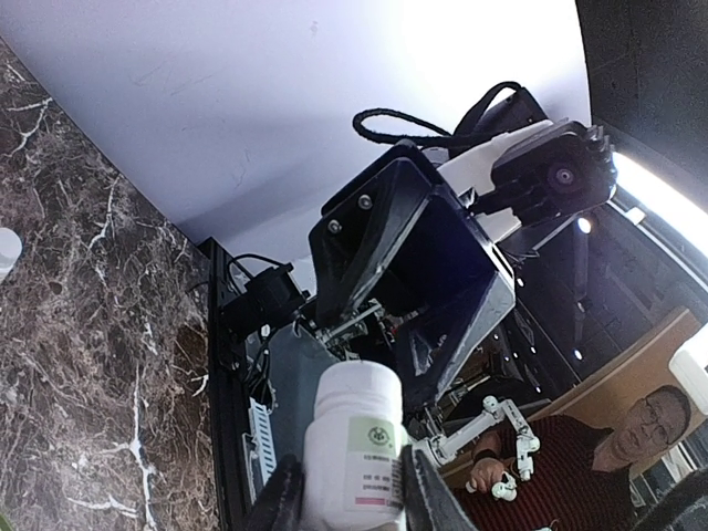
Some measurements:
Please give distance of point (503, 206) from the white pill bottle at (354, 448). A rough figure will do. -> approx 14 cm
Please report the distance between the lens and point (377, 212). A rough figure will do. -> It's about 15 cm away.
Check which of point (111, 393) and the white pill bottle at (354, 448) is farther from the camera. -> It would be point (111, 393).
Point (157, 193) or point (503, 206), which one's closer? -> Point (503, 206) sits closer.
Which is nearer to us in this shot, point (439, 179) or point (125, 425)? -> That's point (439, 179).
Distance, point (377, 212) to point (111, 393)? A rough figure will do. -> Approximately 33 cm.
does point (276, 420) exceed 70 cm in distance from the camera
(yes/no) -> No
